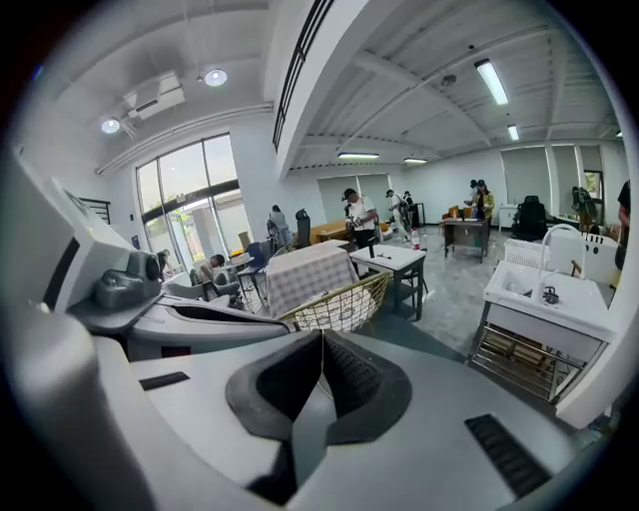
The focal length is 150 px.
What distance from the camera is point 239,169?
12.208 feet

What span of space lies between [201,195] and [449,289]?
6213 mm

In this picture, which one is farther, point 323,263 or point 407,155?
point 407,155

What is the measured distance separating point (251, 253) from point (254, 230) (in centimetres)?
196.1

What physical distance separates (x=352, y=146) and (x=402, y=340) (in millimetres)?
3750

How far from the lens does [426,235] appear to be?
4.469m

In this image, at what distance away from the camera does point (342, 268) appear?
45.54 inches

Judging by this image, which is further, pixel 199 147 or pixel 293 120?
pixel 199 147

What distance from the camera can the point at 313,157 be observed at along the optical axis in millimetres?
3672

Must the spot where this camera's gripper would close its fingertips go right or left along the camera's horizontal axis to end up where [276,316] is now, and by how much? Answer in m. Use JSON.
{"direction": "left", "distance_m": 0.345}

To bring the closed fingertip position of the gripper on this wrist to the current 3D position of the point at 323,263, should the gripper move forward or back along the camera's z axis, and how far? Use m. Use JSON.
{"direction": "forward", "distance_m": 1.003}

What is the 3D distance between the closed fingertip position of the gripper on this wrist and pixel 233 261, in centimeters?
196.4

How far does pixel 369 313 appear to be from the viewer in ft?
2.132

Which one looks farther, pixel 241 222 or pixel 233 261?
pixel 241 222

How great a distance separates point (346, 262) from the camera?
3.811 feet

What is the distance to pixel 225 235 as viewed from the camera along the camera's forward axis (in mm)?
4161

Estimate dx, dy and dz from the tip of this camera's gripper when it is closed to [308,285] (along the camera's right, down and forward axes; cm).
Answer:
(-10.3, 17.5, 99.2)

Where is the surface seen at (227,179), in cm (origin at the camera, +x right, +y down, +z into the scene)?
(-291.4, -232.4, 384.1)

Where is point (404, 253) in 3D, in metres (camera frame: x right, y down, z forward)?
(0.805, -0.023, 1.370)

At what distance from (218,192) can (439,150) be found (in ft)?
24.588

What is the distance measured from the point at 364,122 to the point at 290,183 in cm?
274.1

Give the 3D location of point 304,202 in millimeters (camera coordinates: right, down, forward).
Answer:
(-592, -1677, 4557)

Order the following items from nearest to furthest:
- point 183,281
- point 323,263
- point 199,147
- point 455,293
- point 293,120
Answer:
1. point 323,263
2. point 455,293
3. point 293,120
4. point 183,281
5. point 199,147

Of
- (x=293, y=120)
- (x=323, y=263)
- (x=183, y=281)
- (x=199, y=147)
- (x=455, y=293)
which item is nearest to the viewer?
(x=323, y=263)

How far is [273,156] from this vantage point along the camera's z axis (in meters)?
3.961

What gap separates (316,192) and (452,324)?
4698mm

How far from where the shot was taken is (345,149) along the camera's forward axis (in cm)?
309.8
